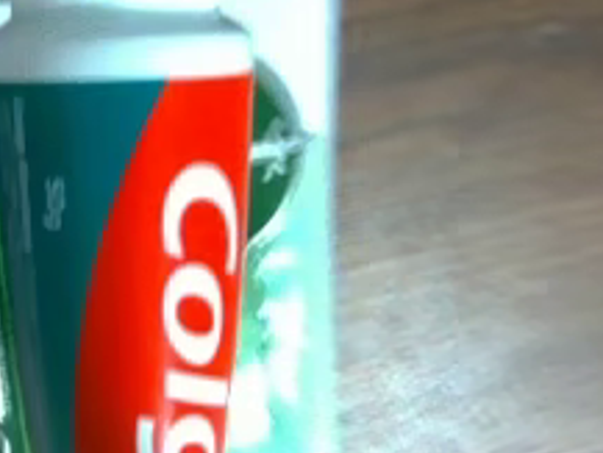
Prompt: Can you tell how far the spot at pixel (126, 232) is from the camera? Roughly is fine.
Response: 7 cm.

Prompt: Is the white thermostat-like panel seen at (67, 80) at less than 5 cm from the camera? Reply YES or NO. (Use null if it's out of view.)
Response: null

